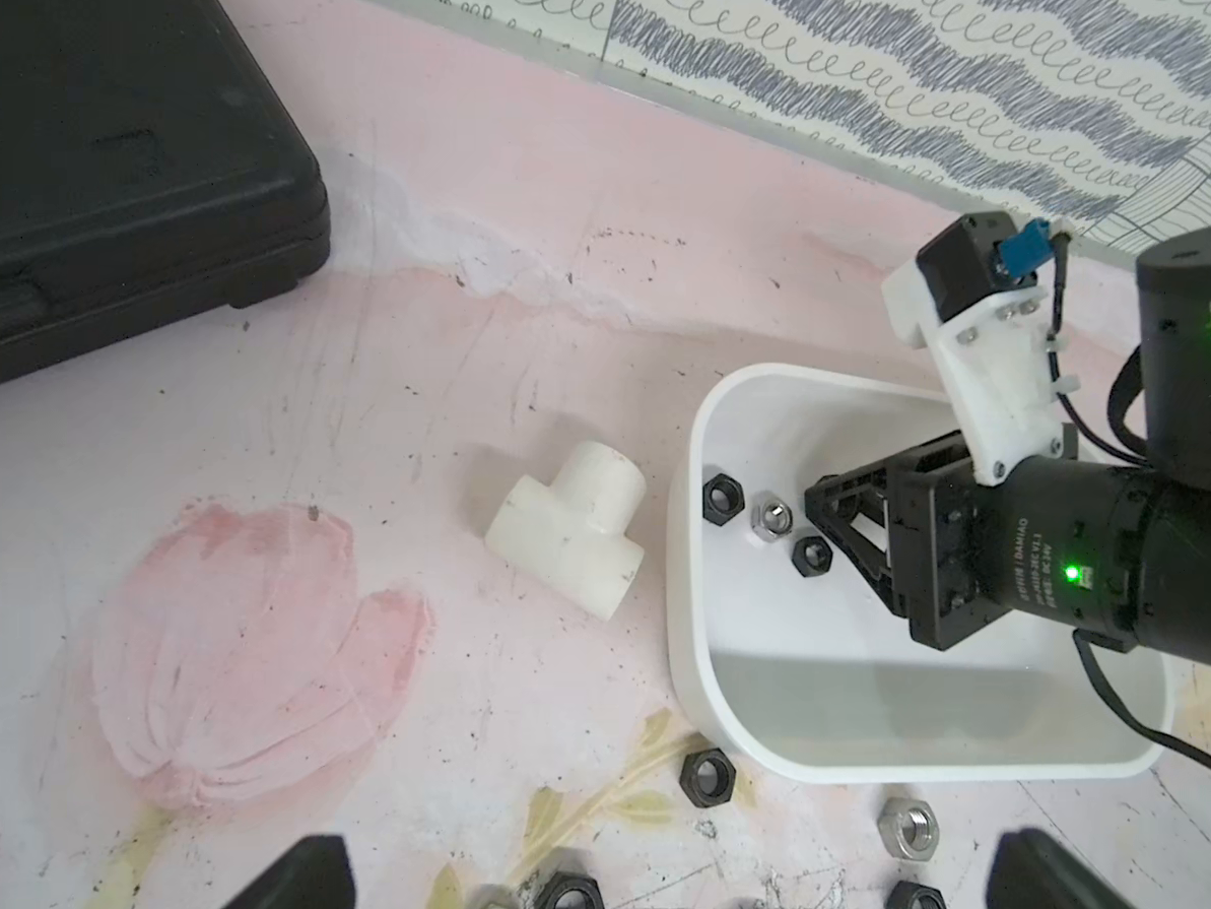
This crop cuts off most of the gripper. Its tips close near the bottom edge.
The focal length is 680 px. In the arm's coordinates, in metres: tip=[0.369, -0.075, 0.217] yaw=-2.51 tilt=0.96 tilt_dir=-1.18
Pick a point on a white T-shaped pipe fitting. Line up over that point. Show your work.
White T-shaped pipe fitting: pixel (569, 524)
Spot straight below the gripper: (512, 852)
Error right in the picture ≈ 0.008 m
Error up in the picture ≈ 0.116 m
Picture right, in the arm's axes = (cos(yaw), sin(yaw)) = (cos(-2.51), sin(-2.51)) = (-0.807, -0.590)
Picture up, in the arm's axes = (-sin(yaw), cos(yaw)) = (0.590, -0.807)
Move = error right × picture right + error up × picture up = 0.008 × (-0.807, -0.590) + 0.116 × (0.590, -0.807) = (0.062, -0.098) m
New position = tip + move = (0.369, -0.075) + (0.062, -0.098) = (0.431, -0.173) m
Distance to move = √(0.062² + (-0.098)²) = 0.116 m
Lined up before moving (within 0.02 m)? 0.116 ≥ 0.02, so no
